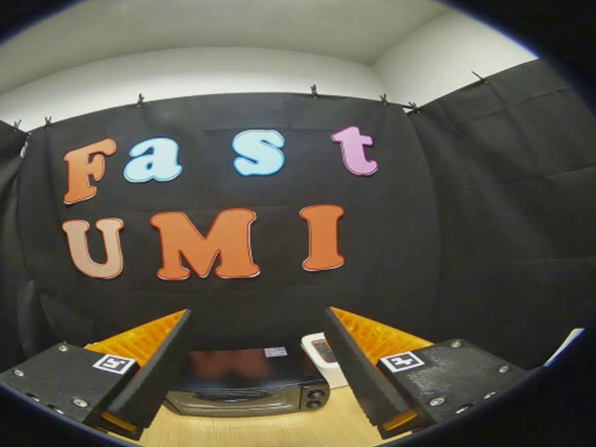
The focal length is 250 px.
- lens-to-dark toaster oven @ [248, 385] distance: 46.1 centimeters
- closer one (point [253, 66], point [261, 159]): point [261, 159]
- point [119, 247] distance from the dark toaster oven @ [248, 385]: 76.5 centimeters
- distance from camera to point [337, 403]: 50.4 centimeters
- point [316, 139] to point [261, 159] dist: 27.7 centimeters
